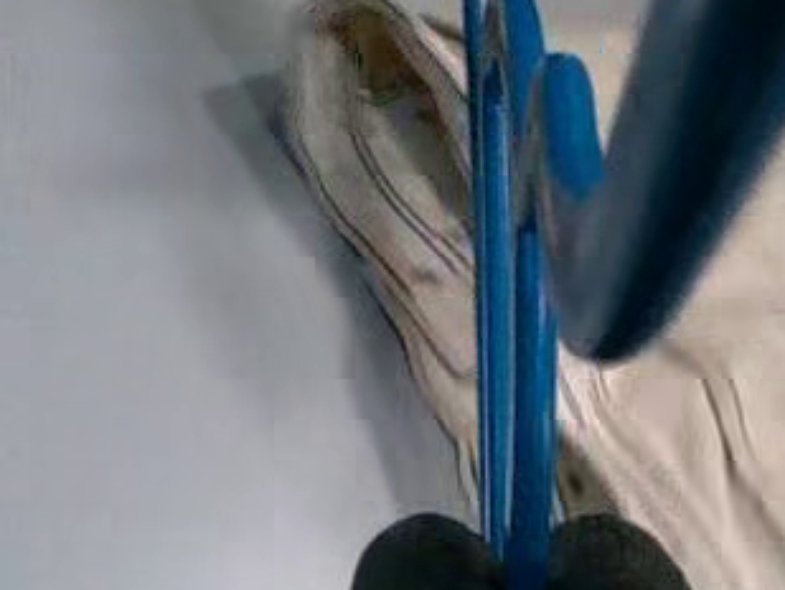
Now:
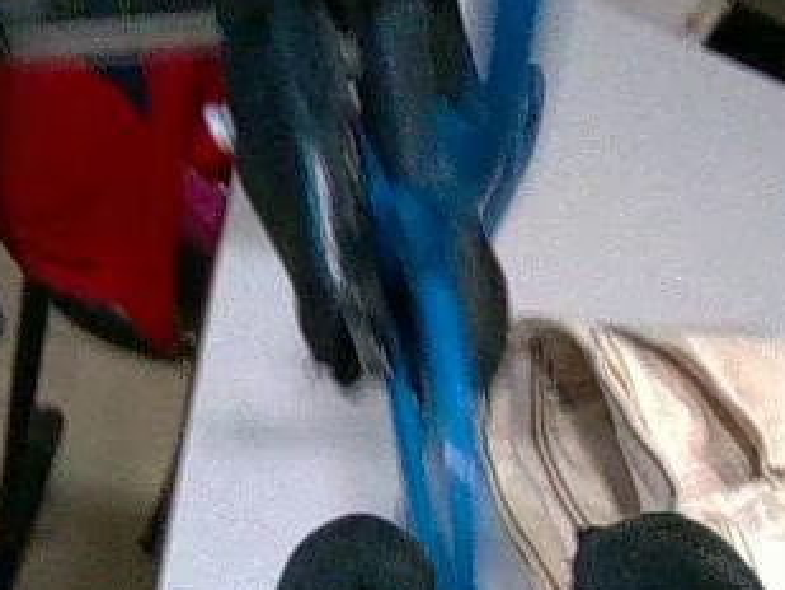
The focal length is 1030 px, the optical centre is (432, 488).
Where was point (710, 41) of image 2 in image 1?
out of view
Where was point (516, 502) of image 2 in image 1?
[340, 200]
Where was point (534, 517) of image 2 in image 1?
[361, 215]
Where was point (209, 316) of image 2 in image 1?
out of view
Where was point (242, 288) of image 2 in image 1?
out of view
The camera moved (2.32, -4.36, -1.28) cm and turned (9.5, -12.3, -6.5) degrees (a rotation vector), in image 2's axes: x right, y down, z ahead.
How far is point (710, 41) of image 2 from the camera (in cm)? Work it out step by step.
In image 1: out of view, so can't triangulate
Depth by eye ≈ 123.8 cm
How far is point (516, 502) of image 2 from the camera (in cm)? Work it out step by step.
In image 1: (340, 200)
Lens distortion: small
Without the rotation = (340, 200) rotated by (-9.5, 12.3, 6.5) degrees = (584, 381)
Disparity in y = 381 − 502 = -121 px
Pixels from centre = 381 − 488 = -107 px
Depth = (focal length × move down − pixels from centre × move ahead) ÷ disparity = (1030 × (-4.36) − (-107) × (-1.28)) ÷ (-121) = (-4490.8 − 136.96) ÷ (-121) = -4627.76 ÷ (-121) = 38.2 cm
